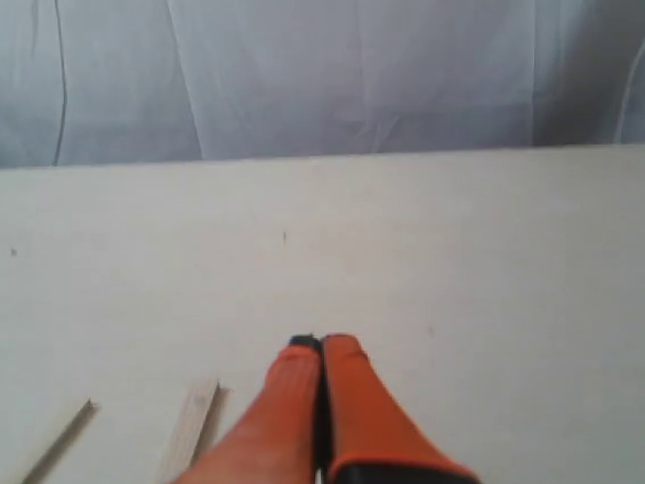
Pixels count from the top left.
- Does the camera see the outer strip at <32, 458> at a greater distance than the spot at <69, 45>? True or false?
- False.
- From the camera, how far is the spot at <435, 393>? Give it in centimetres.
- 36.5 cm.
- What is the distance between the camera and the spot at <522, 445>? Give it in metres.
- 0.329 m.
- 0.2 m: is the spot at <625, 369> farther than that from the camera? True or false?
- True.
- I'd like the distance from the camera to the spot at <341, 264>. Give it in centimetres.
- 49.5 cm.
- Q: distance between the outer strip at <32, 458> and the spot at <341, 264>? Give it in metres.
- 0.266 m.
